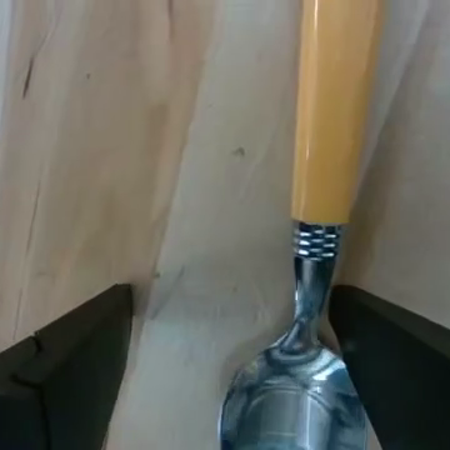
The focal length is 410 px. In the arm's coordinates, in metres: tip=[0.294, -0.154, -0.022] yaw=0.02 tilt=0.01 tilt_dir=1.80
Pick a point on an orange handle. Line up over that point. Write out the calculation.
Orange handle: pixel (340, 20)
Going straight down, the gripper lands at: (238, 299)
Error right in the picture: about 0.016 m
Error up in the picture: about 0.066 m
Picture right, in the arm's axes = (cos(yaw), sin(yaw)) = (cos(0.02), sin(0.02)) = (1.000, 0.020)
Picture up, in the arm's axes = (-sin(yaw), cos(yaw)) = (-0.020, 1.000)
Move = error right * picture right + error up * picture up = 0.016 * (1.000, 0.020) + 0.066 * (-0.020, 1.000) = (0.015, 0.066) m
New position = tip + move = (0.294, -0.154) + (0.015, 0.066) = (0.309, -0.088) m
Distance to move = sqrt(0.015^2 + 0.066^2) = 0.068 m
Lined up before moving (within 0.02 m)? 0.068 >= 0.02, so no
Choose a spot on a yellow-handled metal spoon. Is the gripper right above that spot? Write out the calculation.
Yellow-handled metal spoon: pixel (293, 408)
Going straight down, the gripper lands at: (238, 299)
Error right in the picture: about 0.014 m
Error up in the picture: about -0.022 m
Picture right, in the arm's axes = (cos(yaw), sin(yaw)) = (cos(0.02), sin(0.02)) = (1.000, 0.020)
Picture up, in the arm's axes = (-sin(yaw), cos(yaw)) = (-0.020, 1.000)
Move = error right * picture right + error up * picture up = 0.014 * (1.000, 0.020) + (-0.022) * (-0.020, 1.000) = (0.014, -0.022) m
New position = tip + move = (0.294, -0.154) + (0.014, -0.022) = (0.308, -0.176) m
Distance to move = sqrt(0.014^2 + (-0.022)^2) = 0.026 m
Lined up (within 0.02 m)? 0.026 >= 0.02, so no
